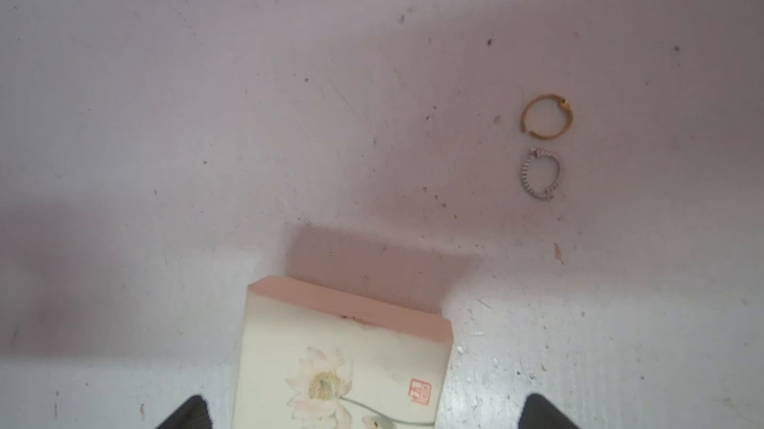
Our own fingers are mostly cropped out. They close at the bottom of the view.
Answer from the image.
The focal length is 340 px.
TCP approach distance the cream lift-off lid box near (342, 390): 0.035 m
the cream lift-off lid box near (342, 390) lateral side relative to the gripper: left
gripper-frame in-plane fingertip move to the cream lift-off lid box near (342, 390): 0.011 m to the left and 0.035 m down
